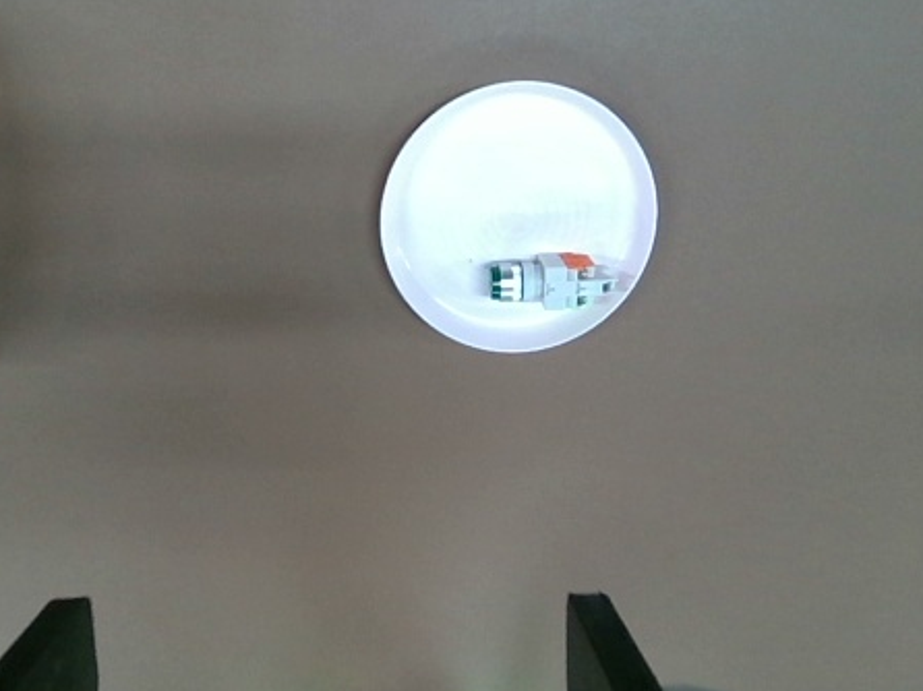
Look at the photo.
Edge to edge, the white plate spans 18.6 cm.
